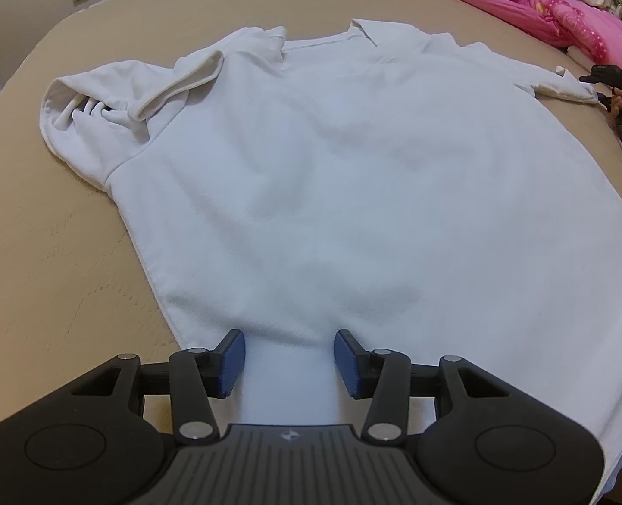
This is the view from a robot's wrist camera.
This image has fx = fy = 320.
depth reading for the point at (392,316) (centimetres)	18
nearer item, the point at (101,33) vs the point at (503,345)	point at (503,345)
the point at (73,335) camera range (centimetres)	16
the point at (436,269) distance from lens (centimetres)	19
